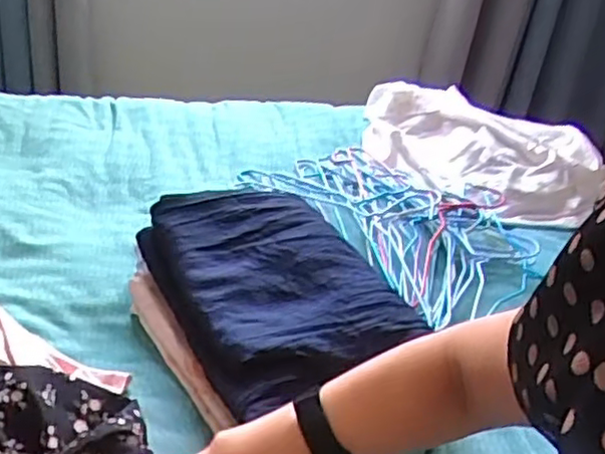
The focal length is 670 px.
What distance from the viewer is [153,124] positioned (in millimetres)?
1246

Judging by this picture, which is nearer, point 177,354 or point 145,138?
point 177,354

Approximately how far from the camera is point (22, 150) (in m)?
1.09

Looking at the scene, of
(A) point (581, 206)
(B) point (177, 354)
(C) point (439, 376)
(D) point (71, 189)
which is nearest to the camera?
(C) point (439, 376)

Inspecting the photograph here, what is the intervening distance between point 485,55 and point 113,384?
1.54 meters

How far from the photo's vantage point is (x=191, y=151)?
3.867 feet

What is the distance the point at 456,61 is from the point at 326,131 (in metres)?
0.92

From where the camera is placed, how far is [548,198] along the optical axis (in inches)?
43.88

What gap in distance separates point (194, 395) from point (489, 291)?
0.42 metres

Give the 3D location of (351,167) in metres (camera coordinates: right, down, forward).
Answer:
(0.083, -0.101, 1.145)

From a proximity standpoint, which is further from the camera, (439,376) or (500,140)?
(500,140)

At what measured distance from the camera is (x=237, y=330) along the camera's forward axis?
26.94 inches

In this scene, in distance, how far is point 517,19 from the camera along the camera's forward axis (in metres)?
1.91

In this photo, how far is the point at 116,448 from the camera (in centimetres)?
61.0

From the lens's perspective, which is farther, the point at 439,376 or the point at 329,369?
the point at 329,369

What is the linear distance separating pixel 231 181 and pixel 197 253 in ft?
1.18

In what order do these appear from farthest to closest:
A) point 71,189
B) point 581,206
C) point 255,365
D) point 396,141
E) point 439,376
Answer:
point 396,141, point 581,206, point 71,189, point 255,365, point 439,376

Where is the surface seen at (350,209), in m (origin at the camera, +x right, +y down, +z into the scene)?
(0.071, -0.026, 1.007)

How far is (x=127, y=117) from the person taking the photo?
1265 mm

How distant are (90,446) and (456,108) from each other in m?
0.95

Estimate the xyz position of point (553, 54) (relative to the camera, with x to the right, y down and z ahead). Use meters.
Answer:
(0.725, -0.498, 1.997)

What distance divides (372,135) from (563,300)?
39.27 inches

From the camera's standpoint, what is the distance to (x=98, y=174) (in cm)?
107.6
